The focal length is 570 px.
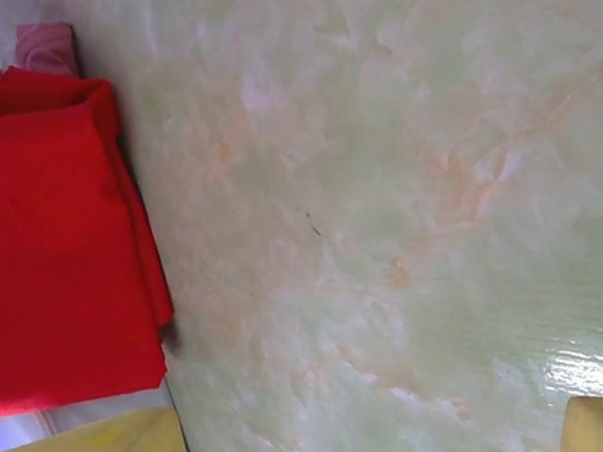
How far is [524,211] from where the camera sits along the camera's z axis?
0.166 metres

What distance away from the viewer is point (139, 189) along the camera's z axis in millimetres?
397

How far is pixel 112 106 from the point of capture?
37.5 cm

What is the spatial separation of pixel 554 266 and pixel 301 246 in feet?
0.417

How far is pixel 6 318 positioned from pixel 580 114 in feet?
1.182

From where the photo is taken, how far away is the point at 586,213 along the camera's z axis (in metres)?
0.151

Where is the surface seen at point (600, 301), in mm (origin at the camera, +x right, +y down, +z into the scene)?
(87, 22, 155)

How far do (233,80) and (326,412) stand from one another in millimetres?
172

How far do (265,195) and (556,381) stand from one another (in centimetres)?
15.6

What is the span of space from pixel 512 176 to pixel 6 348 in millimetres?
343

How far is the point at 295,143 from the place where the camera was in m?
0.245

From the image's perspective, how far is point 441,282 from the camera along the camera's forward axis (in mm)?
202

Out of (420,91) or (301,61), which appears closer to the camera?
(420,91)

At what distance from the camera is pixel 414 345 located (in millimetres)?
224

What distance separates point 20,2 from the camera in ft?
1.560

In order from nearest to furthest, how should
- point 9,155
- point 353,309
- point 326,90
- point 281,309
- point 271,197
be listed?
point 326,90 → point 353,309 → point 271,197 → point 281,309 → point 9,155

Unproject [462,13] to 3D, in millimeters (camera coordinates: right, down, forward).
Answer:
(48, -64, 163)

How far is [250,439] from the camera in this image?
1.234ft

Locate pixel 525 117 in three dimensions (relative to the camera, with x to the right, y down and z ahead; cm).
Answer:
(6.5, -3.1, 15.7)

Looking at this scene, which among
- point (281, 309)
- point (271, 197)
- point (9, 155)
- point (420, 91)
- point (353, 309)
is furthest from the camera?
point (9, 155)

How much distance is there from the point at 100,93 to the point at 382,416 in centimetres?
26.1

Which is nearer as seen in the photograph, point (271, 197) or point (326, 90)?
point (326, 90)

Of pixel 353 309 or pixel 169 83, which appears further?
pixel 169 83
